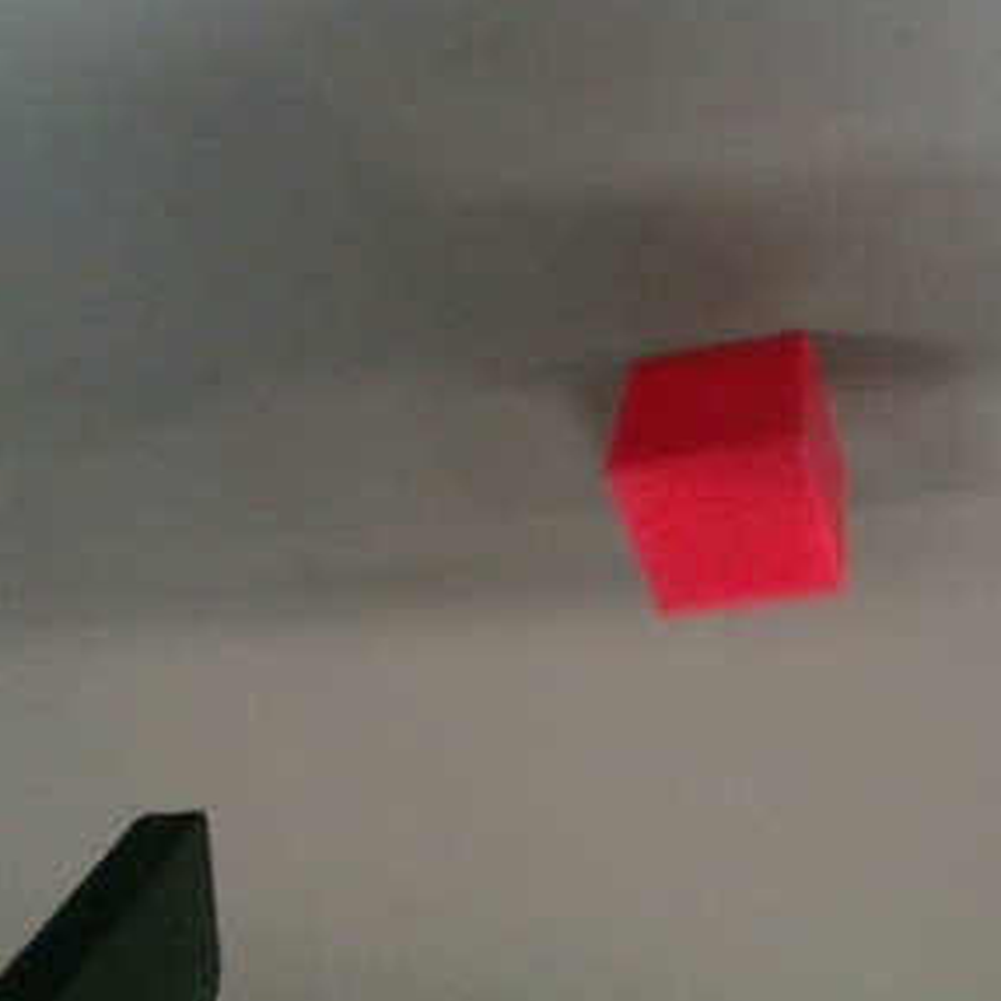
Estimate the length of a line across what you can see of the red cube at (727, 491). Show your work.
Actual size ≈ 4.8 cm
Endpoints: (703, 351), (747, 603)
Size in the image = √((747 - 703)² + (603 - 351)²) = 256 px
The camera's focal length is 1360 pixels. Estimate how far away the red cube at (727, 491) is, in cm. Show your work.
Depth = focal length × actual size / size in the image = 1360 × 4.8 / 256 = 25.5 cm
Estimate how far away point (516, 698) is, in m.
0.319
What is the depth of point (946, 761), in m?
0.315
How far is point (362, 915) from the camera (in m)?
0.371
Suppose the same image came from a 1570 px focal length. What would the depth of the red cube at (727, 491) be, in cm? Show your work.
Depth = focal length × actual size / size in the image = 1570 × 4.8 / 256 = 29.4 cm
